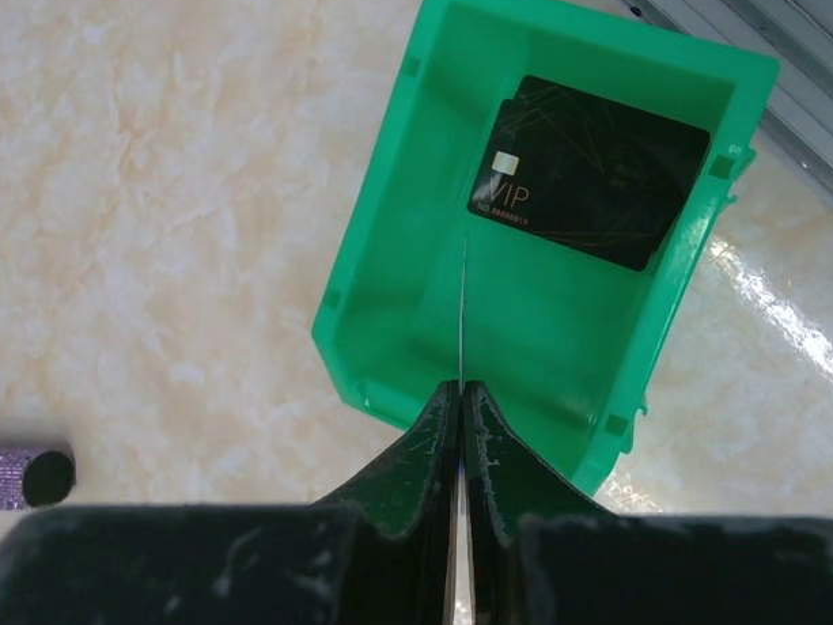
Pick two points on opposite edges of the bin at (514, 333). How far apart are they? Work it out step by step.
Real span ~ 11.8 cm
Edges: (367, 171), (689, 279)
Apparent span = sqrt((689 - 367)**2 + (279 - 171)**2) = 340 px
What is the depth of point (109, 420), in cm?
35.8
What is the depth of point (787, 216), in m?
0.248
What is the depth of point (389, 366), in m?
0.274
